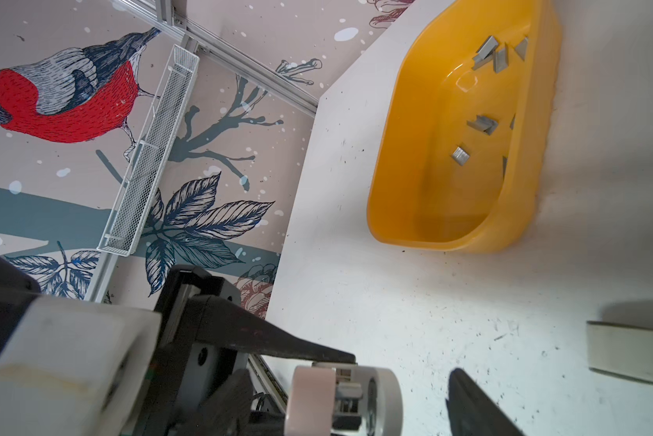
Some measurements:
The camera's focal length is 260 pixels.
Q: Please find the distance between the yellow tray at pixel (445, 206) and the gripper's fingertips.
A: 24.1 cm.
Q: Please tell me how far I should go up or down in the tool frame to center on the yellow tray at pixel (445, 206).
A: Down: 2.2 cm.
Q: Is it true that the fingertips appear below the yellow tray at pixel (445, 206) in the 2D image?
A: Yes.
